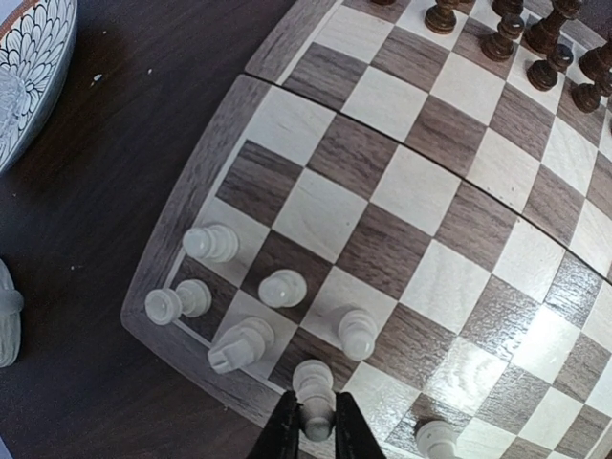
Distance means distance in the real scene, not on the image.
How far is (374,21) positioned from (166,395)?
238 mm

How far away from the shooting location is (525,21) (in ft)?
0.41

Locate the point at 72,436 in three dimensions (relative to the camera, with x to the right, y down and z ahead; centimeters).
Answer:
(-19.8, 16.1, 17.6)

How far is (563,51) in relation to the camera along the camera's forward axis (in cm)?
9.6

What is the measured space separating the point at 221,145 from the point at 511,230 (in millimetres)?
135

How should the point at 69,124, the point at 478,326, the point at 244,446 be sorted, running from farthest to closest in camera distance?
the point at 69,124 → the point at 244,446 → the point at 478,326

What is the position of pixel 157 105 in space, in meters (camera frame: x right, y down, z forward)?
(-0.100, -0.084, 0.175)

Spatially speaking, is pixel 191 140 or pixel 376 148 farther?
pixel 191 140

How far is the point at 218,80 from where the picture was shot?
170 millimetres

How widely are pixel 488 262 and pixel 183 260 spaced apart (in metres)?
0.14

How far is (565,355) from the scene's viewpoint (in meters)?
0.12

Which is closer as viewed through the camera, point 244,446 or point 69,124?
point 244,446

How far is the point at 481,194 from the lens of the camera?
0.407 ft

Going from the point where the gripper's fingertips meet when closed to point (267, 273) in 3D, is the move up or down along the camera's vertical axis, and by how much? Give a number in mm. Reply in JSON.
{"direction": "up", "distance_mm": 38}

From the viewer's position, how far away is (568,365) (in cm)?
11.4

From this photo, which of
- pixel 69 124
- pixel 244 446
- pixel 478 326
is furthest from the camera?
pixel 69 124

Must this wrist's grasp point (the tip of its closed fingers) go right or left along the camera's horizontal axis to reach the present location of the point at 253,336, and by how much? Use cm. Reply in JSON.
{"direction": "left", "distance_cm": 2.4}

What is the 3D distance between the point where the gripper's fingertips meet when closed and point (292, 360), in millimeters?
41

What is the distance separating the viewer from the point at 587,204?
11.6 cm

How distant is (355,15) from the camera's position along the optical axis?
13.5 centimetres

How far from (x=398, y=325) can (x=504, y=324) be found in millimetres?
49

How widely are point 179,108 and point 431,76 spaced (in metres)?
0.14

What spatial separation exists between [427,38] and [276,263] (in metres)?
0.13

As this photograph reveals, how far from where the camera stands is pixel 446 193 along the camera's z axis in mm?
126

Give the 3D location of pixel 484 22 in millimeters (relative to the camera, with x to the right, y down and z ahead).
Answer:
(89, -114, 127)

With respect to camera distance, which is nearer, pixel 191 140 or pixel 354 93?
pixel 354 93

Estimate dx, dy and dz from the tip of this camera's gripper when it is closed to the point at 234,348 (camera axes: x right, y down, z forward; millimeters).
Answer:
(-28, -17, 7)
